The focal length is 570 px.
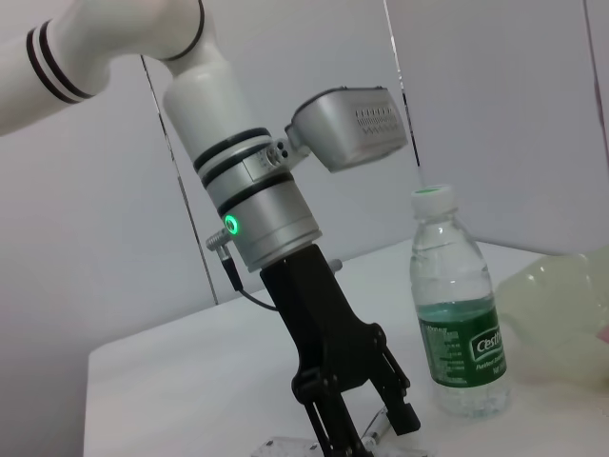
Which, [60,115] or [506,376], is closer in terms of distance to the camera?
[506,376]

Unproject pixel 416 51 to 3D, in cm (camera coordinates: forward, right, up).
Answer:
(89.9, 16.3, 27.6)

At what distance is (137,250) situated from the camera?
0.889 metres

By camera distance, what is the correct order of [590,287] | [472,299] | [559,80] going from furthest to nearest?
[559,80], [590,287], [472,299]

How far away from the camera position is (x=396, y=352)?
0.593 m

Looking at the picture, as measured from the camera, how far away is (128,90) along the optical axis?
2.798 ft

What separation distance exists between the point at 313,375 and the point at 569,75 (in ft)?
1.570

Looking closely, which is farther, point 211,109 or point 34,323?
point 34,323

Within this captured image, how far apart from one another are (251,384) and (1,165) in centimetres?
49.7

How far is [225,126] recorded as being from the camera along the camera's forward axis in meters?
0.375

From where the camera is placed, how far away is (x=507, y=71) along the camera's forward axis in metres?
0.731

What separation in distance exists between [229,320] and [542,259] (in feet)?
1.443

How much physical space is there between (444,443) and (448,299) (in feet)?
0.342

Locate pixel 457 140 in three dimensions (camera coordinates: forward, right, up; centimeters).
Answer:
(87.6, 22.2, 13.6)

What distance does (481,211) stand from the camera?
881 millimetres

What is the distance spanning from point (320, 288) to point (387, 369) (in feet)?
0.256

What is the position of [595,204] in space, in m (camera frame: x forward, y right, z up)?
(0.670, 0.327, 0.029)

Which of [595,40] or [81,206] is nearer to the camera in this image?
[595,40]

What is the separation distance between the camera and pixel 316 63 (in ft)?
3.032

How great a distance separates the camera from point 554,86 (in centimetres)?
66.8

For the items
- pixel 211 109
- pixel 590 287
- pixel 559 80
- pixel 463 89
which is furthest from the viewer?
pixel 463 89

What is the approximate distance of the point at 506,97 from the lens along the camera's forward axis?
748mm

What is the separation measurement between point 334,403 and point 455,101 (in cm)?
61.0
